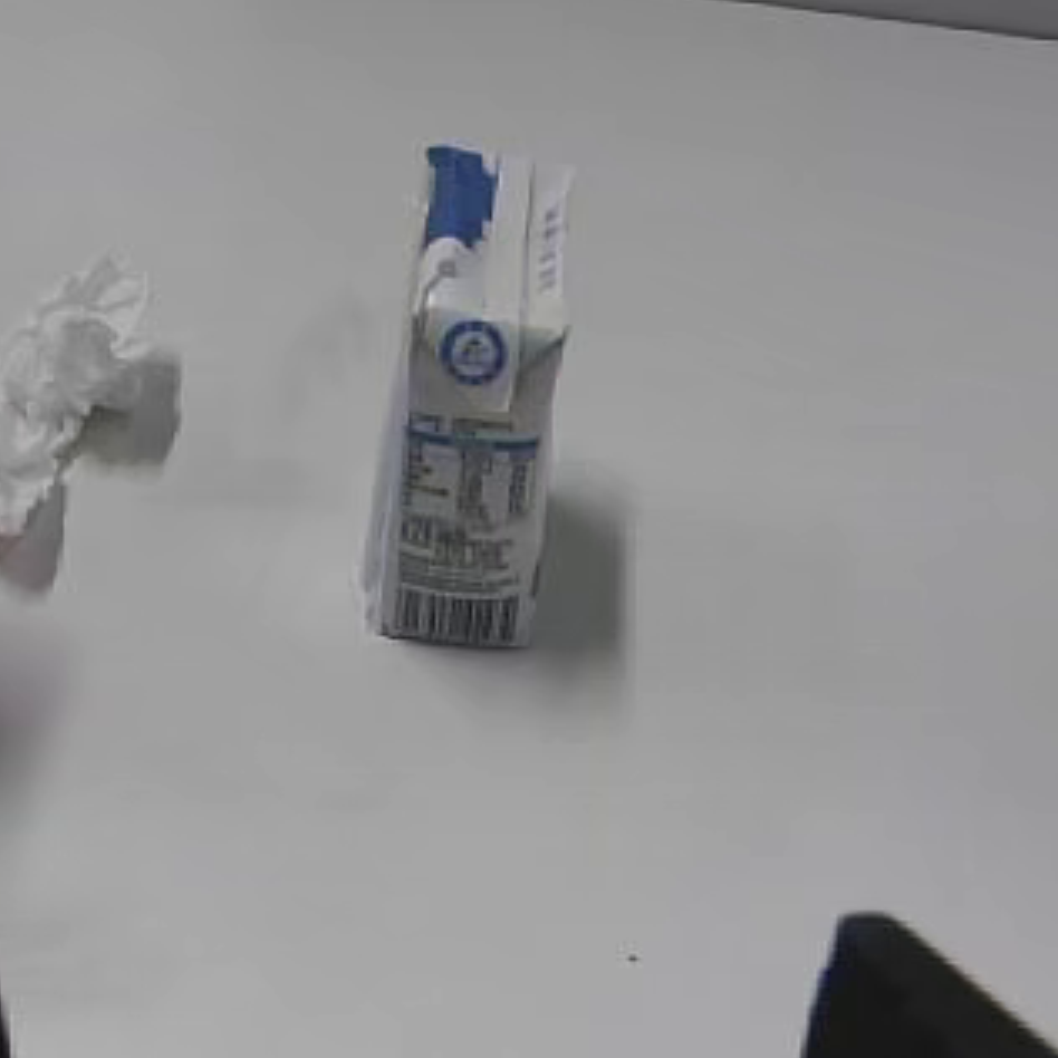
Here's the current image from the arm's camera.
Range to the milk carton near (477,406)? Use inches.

Its depth is about 14.1 inches.

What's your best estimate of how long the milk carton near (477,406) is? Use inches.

I'd put the milk carton near (477,406) at 4.6 inches.

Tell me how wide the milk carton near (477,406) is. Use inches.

I'd estimate 1.3 inches.

